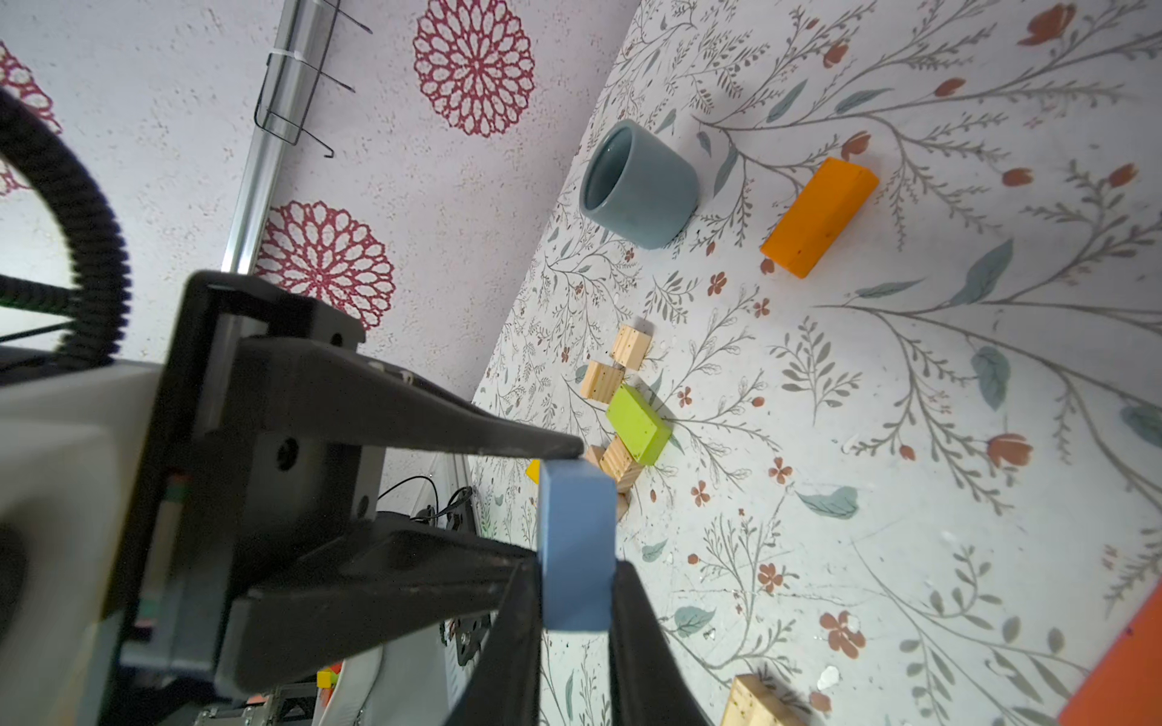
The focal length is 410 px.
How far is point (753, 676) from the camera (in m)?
0.198
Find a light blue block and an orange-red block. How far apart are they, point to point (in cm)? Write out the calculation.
Light blue block: at (578, 492), depth ≈ 8.5 cm
Orange-red block: at (841, 185), depth ≈ 21.5 cm
Offset across the image ≈ 17.9 cm
Depth offset = 21.5 − 8.5 = 13.0 cm
Distance = √(offset across the image² + depth offset²) = √(17.9² + 13.0²) = 22.1 cm
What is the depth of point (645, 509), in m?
0.290
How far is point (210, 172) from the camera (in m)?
0.518
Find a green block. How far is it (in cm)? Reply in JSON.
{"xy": [635, 419], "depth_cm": 30.3}
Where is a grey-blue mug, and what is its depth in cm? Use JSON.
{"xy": [639, 185], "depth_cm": 30.5}
